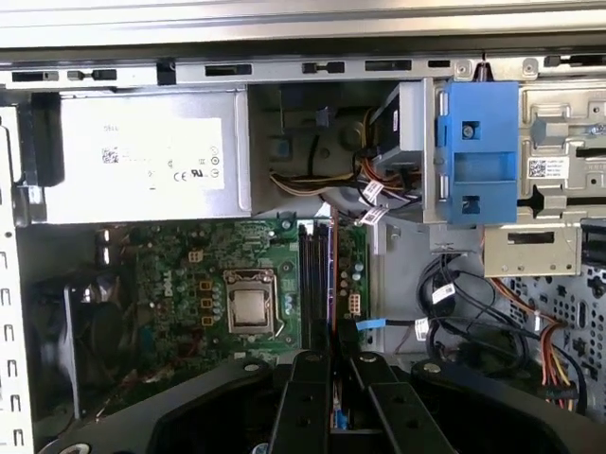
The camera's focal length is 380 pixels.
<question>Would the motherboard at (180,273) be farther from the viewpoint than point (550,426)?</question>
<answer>yes</answer>
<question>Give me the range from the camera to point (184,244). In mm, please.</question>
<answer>378 millimetres</answer>
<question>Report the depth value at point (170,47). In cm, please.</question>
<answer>21.0 centimetres</answer>
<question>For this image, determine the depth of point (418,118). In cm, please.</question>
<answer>22.4 centimetres</answer>
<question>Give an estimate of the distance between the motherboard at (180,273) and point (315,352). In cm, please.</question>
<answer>27.8 centimetres</answer>
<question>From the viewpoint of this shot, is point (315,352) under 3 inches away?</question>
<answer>no</answer>
